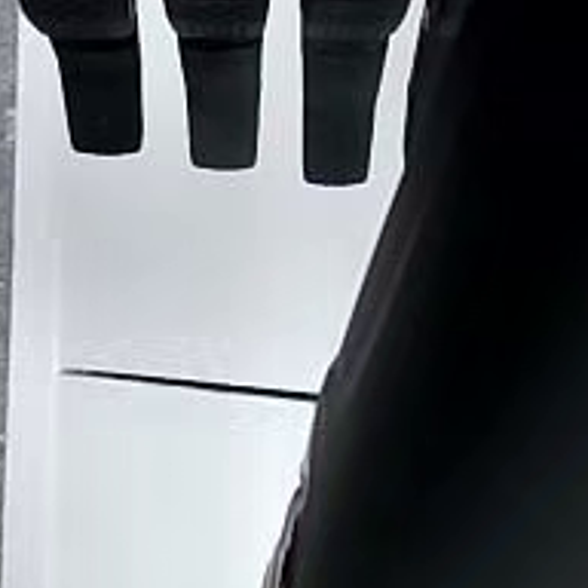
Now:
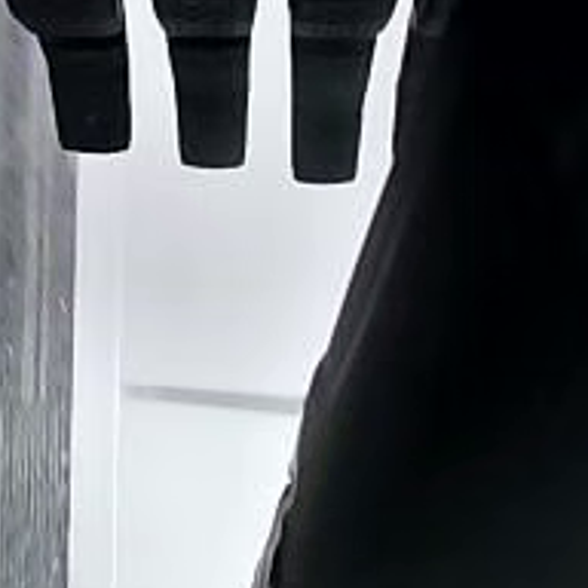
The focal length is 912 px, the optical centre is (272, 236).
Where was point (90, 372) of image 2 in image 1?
[27, 351]
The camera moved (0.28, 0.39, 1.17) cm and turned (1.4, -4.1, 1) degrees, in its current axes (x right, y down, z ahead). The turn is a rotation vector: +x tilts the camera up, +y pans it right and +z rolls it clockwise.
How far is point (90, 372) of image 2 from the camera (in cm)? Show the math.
Match in image 1: (27, 351)
Lens distortion: small
Corrected for the turn = (27, 351) rotated by (-1.4, 4.1, -1) degrees = (97, 375)
Parallax in x = 97 − 90 = 7 px, too small to triangulate
Depth by eye ≈ 58.6 cm
